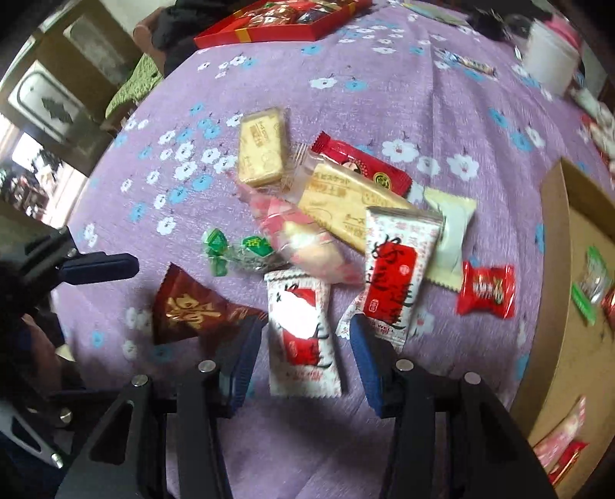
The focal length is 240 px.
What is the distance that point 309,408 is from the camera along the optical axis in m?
0.118

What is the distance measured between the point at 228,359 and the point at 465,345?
126 millimetres

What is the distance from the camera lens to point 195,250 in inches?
6.41

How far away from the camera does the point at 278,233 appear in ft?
0.374

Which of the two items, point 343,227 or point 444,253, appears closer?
point 444,253

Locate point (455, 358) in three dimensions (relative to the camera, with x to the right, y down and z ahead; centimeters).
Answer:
(8.6, 5.8, 10.8)

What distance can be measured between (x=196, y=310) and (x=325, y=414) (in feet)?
0.317

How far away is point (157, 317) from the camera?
0.377 ft

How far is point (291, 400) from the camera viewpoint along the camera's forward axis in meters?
0.121

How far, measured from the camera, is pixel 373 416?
0.109 meters

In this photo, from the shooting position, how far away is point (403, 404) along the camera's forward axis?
2.33 inches

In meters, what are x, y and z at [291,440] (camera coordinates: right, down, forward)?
(-0.009, 0.112, 0.113)

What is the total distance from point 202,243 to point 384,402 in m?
0.154

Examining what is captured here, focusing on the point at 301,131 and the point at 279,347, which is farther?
the point at 301,131

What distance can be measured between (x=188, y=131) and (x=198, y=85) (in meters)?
0.106

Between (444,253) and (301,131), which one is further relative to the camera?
(301,131)

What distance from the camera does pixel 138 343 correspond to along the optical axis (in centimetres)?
15.2

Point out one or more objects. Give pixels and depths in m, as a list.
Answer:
- white-and-red packet (303,338): 0.120 m
- purple flowered tabletop (384,77): 0.171 m
